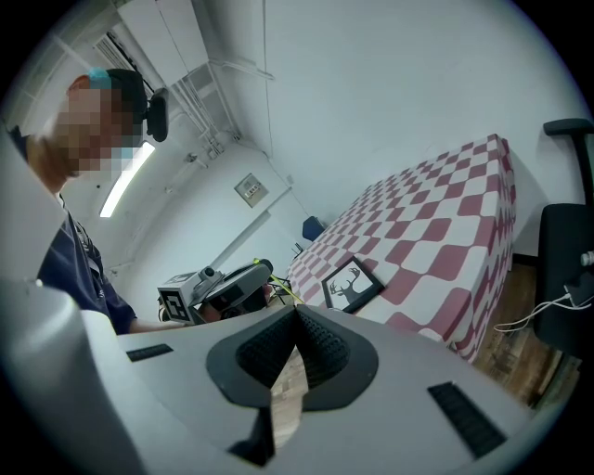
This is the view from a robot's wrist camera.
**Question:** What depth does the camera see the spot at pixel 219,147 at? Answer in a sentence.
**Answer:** The picture puts the spot at pixel 219,147 at a depth of 2.34 meters.

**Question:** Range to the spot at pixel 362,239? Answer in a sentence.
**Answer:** The spot at pixel 362,239 has a depth from the camera of 0.54 meters.

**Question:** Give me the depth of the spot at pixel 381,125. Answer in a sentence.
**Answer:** From the lens, the spot at pixel 381,125 is about 0.62 meters away.

